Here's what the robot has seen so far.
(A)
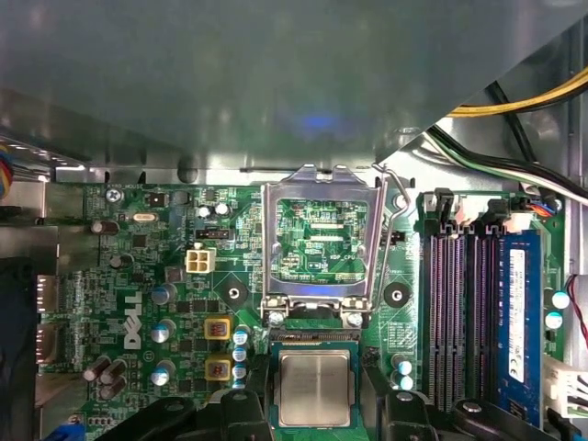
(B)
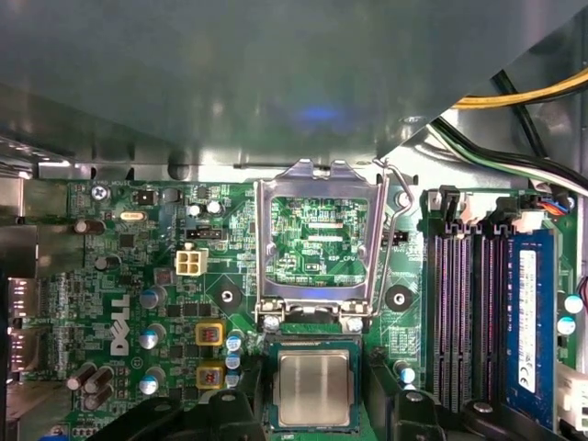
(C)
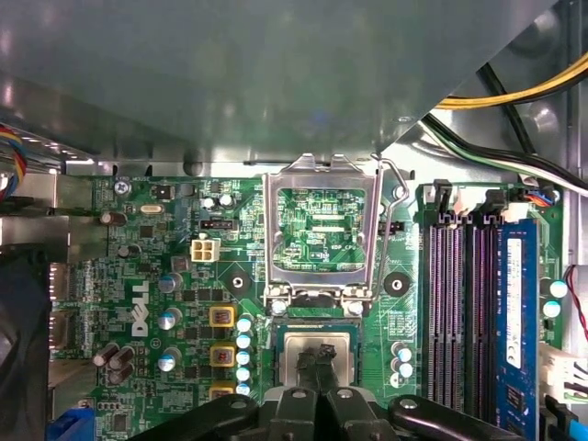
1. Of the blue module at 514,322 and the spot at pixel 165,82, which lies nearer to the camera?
the spot at pixel 165,82
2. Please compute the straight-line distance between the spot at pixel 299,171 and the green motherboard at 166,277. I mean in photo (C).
8 centimetres
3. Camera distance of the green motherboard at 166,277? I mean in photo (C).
16 centimetres
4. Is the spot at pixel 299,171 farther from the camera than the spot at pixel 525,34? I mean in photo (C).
no
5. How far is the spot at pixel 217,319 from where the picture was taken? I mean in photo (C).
17 centimetres
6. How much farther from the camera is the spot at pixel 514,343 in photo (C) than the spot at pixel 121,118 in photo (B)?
6 centimetres
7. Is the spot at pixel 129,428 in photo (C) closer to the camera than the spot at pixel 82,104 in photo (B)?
no
